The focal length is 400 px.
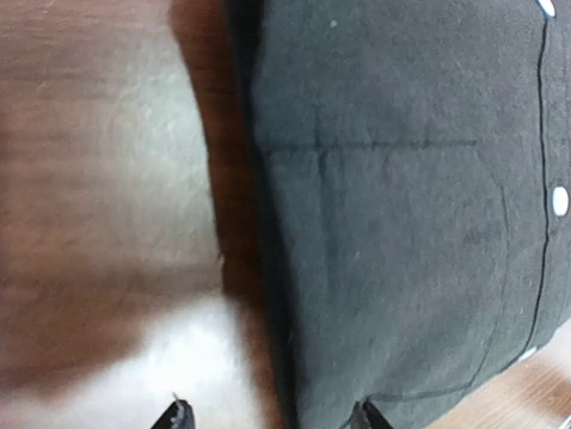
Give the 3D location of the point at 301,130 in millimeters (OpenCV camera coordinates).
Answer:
(4, -21, 101)

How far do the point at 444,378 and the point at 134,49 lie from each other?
15.3cm

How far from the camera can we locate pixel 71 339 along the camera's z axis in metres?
0.099

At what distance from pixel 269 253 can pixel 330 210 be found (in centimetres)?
2.0

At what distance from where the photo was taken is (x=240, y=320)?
12.6 centimetres

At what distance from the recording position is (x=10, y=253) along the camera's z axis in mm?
88

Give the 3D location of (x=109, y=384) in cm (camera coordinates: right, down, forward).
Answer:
(-5.3, 5.2, 10.7)

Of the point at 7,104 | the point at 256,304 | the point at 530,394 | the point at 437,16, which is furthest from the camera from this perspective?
the point at 530,394

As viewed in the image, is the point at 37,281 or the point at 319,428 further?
the point at 319,428

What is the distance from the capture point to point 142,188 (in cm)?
10.4

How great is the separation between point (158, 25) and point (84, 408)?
115mm

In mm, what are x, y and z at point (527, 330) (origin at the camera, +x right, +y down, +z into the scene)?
(111, 53, 157)

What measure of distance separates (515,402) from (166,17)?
34.6 centimetres

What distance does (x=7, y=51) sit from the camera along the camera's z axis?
0.079m

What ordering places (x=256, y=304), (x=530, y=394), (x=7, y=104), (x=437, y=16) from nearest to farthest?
(x=7, y=104), (x=437, y=16), (x=256, y=304), (x=530, y=394)

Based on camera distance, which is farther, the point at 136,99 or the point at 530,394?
the point at 530,394

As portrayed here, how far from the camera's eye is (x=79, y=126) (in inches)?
3.66

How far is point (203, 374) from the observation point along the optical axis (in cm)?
12.3

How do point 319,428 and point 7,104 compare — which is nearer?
point 7,104

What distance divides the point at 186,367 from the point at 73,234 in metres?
0.055

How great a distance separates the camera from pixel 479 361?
0.145m

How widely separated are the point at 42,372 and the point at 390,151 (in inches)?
4.73

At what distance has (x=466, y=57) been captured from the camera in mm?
118
